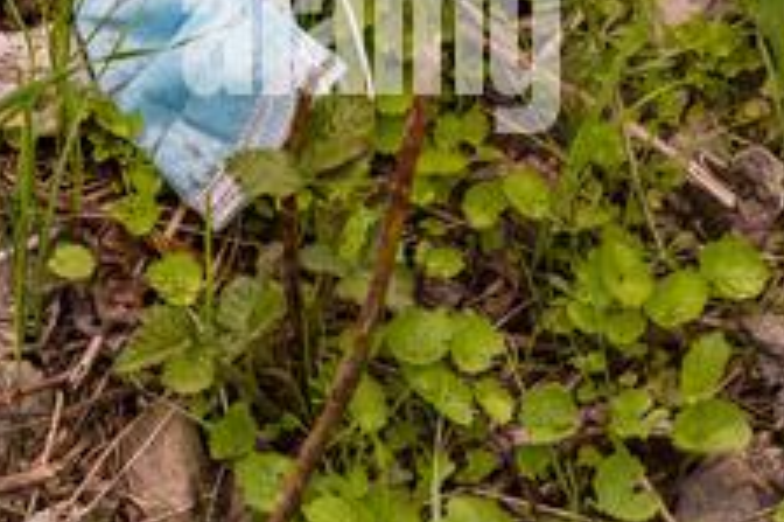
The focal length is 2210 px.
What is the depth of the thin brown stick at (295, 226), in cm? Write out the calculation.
Opposite edges: (300, 94), (295, 356)
Real size ≈ 24.4 cm
Apparent size = √((300 − 295)² + (356 − 94)²) = 262 px
Depth = focal length × real size ÷ apparent size = 2210 × 24.4 ÷ 262 = 205.8 cm
